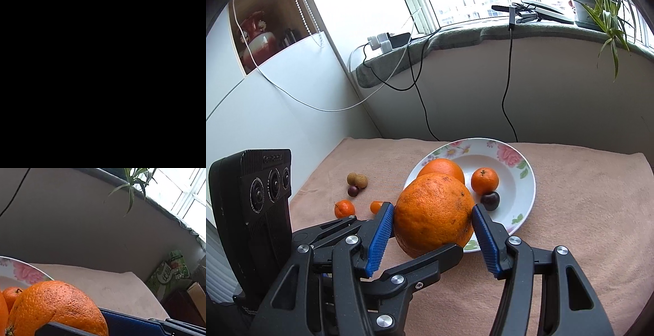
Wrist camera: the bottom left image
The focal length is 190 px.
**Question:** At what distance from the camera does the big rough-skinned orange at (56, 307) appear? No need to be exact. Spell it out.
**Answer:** nine centimetres

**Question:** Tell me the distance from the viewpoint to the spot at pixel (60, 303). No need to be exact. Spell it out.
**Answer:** nine centimetres

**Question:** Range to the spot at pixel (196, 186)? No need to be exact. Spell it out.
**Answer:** one hundred eighty-three centimetres

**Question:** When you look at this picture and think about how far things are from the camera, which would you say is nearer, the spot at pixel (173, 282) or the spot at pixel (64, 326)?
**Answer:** the spot at pixel (64, 326)

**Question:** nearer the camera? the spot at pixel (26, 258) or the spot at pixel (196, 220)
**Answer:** the spot at pixel (26, 258)

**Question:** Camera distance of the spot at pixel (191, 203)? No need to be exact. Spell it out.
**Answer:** one hundred ninety-three centimetres

